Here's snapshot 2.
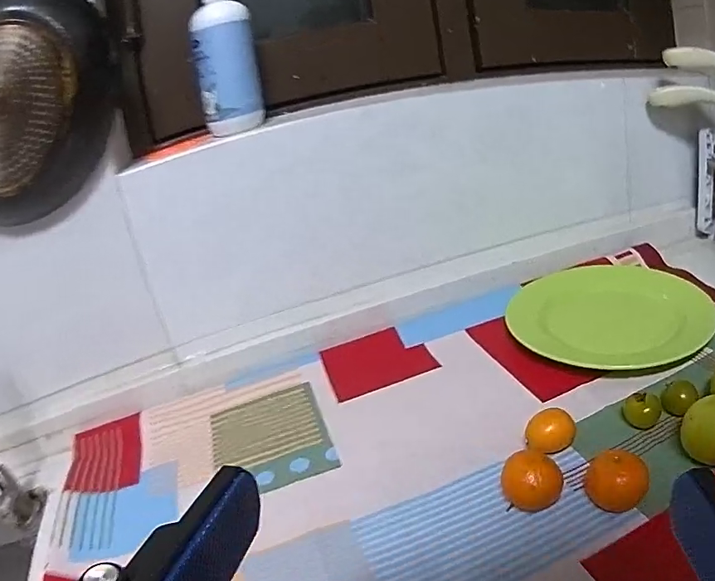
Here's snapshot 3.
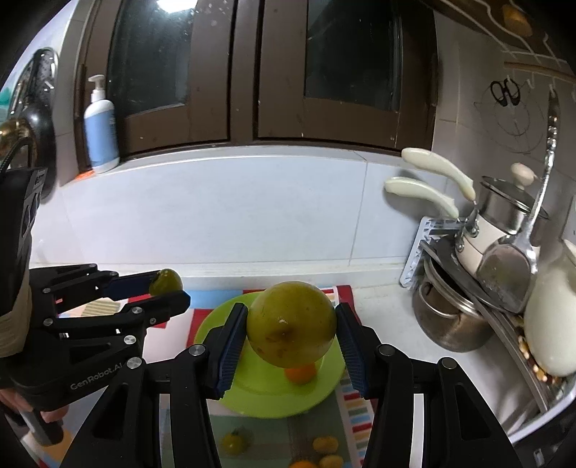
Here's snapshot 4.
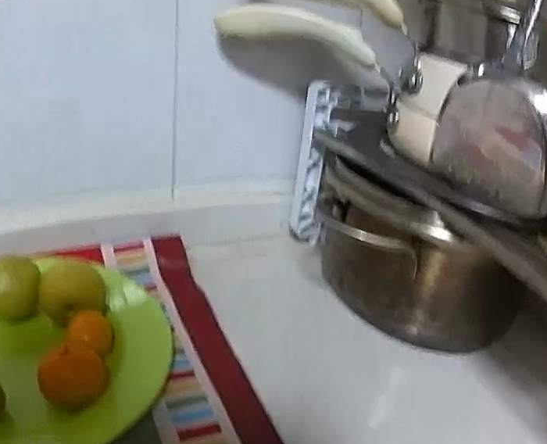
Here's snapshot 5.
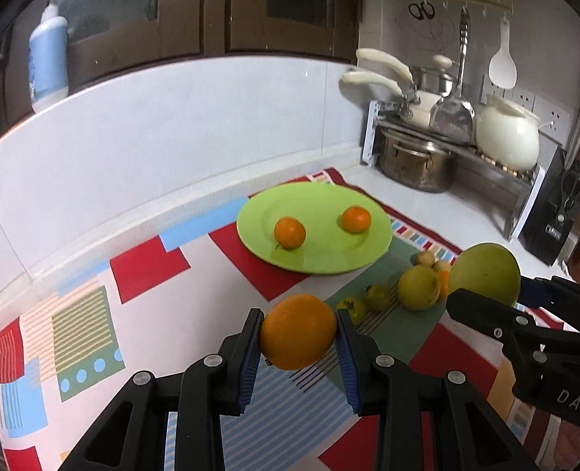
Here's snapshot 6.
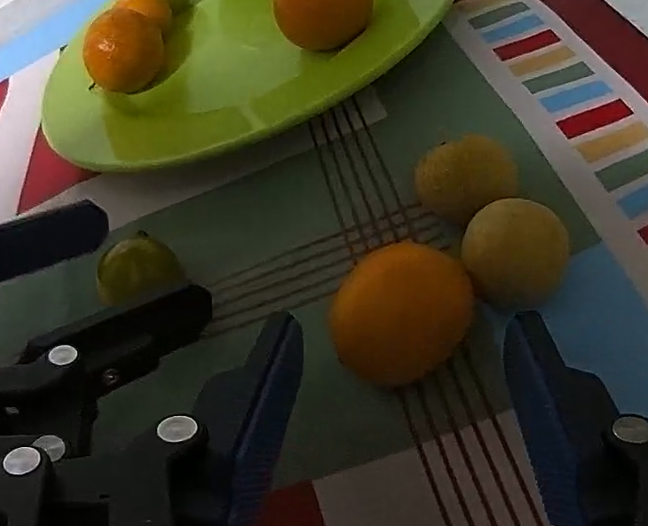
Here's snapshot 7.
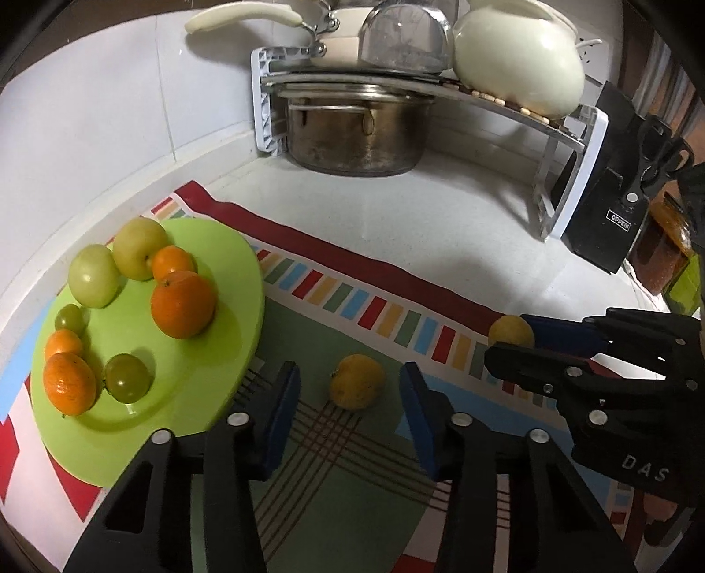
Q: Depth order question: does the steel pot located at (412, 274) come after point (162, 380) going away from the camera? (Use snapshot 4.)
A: Yep
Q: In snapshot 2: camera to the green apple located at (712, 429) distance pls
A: Estimated at 26.2 cm.
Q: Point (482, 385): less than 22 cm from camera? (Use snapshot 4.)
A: Nope
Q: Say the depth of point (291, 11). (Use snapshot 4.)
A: I'd say 35.9 cm.
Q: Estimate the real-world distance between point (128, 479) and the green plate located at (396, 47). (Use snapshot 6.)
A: Estimated: 16.0 cm.
